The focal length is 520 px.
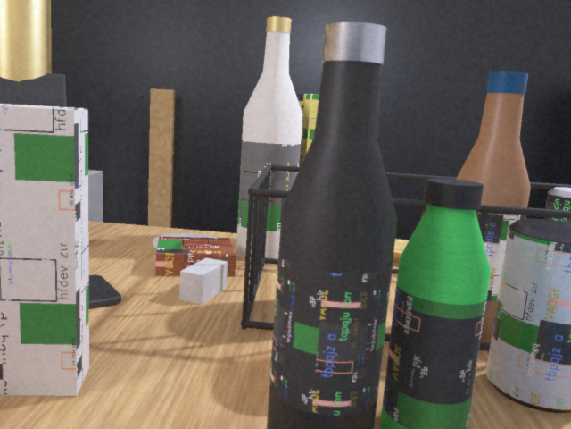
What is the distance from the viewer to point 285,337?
270mm

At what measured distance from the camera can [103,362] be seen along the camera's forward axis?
0.379 m

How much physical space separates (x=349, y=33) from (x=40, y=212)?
0.204 metres

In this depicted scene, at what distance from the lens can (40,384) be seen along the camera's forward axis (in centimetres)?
32.6

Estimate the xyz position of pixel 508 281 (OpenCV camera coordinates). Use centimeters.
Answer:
(15.4, 4.6, 37.4)

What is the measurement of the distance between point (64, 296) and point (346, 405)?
18.1 centimetres

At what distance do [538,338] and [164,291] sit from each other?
341mm

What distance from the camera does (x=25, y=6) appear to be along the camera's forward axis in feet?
1.936

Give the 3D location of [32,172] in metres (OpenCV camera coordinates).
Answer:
(-0.149, -0.025, 0.300)

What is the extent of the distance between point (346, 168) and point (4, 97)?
492mm

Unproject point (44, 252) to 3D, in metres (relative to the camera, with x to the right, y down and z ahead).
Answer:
(-0.147, 0.023, 0.310)

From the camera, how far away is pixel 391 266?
0.269m

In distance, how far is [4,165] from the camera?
297 millimetres

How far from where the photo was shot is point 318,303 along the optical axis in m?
0.256

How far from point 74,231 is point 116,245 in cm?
39.6

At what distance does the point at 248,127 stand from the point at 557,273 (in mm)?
402

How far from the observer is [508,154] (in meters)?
0.446

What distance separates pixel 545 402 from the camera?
1.187ft
